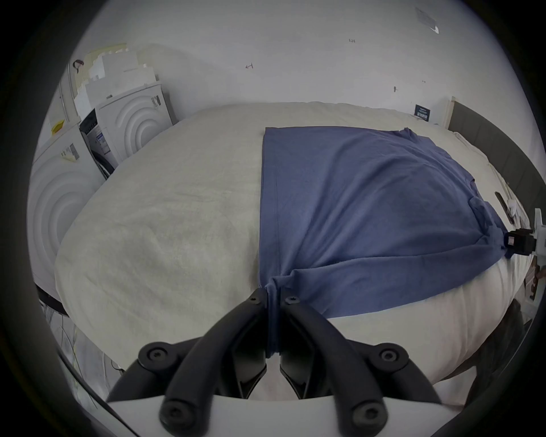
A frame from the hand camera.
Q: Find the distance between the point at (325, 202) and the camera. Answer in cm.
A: 20.6 cm
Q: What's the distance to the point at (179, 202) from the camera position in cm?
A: 24.0 cm
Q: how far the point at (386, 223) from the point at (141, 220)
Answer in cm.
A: 38.0 cm
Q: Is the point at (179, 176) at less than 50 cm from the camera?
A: Yep
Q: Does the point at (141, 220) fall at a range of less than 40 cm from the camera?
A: Yep
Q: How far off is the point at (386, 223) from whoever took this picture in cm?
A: 17.8 cm
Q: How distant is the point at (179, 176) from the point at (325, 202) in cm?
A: 28.9 cm
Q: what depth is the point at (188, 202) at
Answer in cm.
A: 23.7 cm
